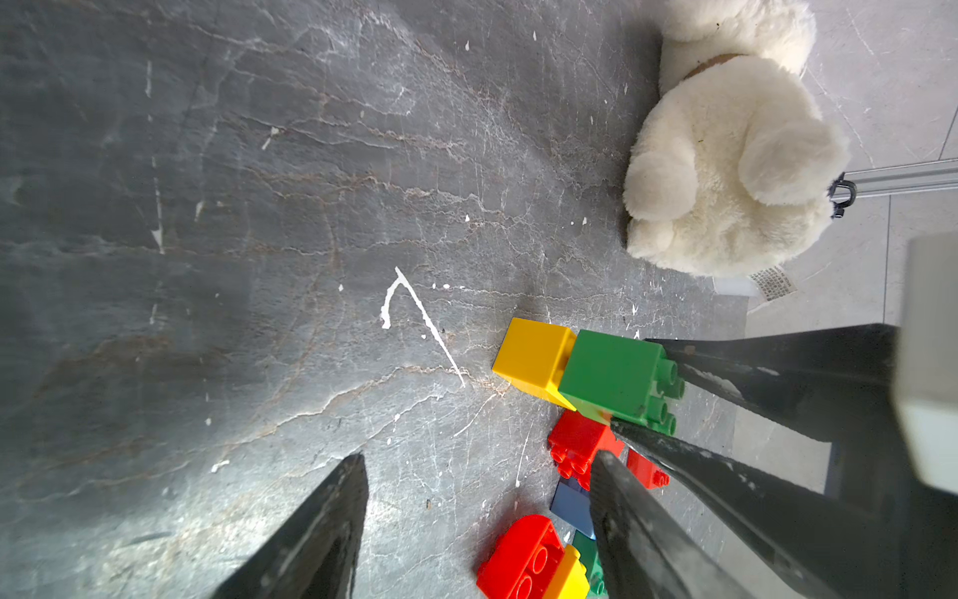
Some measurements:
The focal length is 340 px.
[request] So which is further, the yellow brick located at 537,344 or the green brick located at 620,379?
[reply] The yellow brick
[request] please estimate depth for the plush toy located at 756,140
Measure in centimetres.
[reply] 21 cm
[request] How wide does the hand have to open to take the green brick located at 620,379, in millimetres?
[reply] 33 mm
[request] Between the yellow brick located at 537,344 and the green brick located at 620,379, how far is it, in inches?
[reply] 2 in
